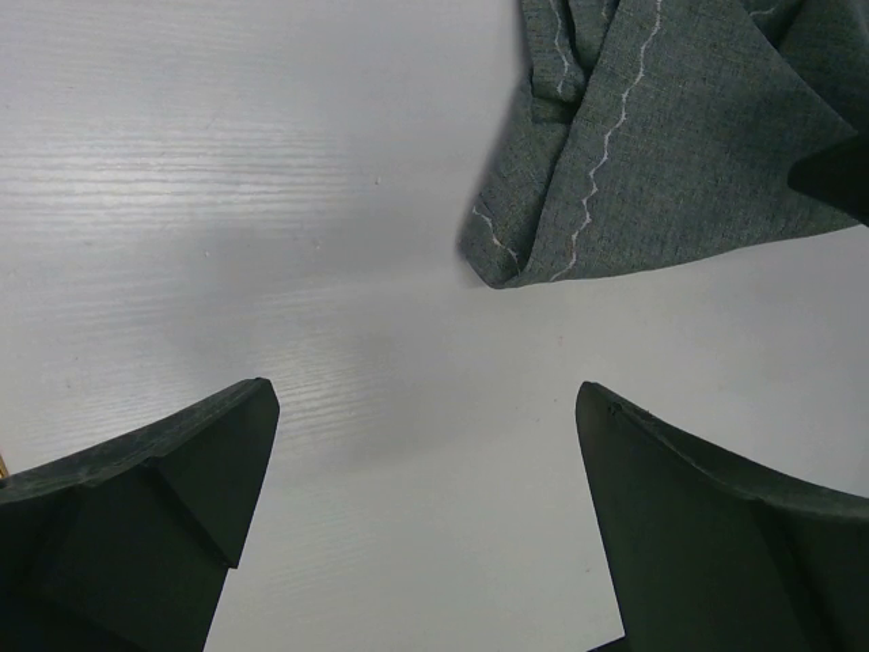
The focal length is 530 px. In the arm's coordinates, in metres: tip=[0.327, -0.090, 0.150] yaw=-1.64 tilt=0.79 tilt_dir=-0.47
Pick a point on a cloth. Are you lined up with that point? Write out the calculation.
Cloth: pixel (666, 116)
Where the gripper would land, going straight down: (335, 316)
Offset right in the picture ≈ 0.178 m
Offset up in the picture ≈ 0.109 m
Picture right, in the arm's axes = (cos(yaw), sin(yaw)) = (cos(-1.64), sin(-1.64)) = (-0.069, -0.998)
Picture up, in the arm's axes = (-sin(yaw), cos(yaw)) = (0.998, -0.069)
Move = offset right × picture right + offset up × picture up = 0.178 × (-0.069, -0.998) + 0.109 × (0.998, -0.069) = (0.097, -0.185) m
Target = tip + move = (0.327, -0.090) + (0.097, -0.185) = (0.424, -0.275) m
Distance to move = √(0.097² + (-0.185)²) = 0.209 m
Lined up (within 0.02 m)? 0.209 ≥ 0.02, so no
